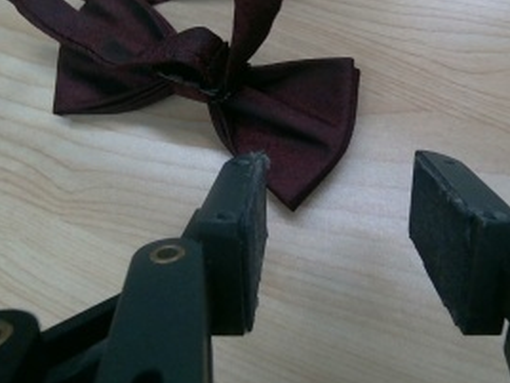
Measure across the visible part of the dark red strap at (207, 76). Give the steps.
Actual size ≈ 11.4 cm
Edge pixels: (58, 90), (350, 64)
Size in pixels = √((350 - 58)² + (90 - 64)²) = 293 px
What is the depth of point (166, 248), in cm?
7.2
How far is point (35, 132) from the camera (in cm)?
16.5
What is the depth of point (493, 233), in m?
0.07
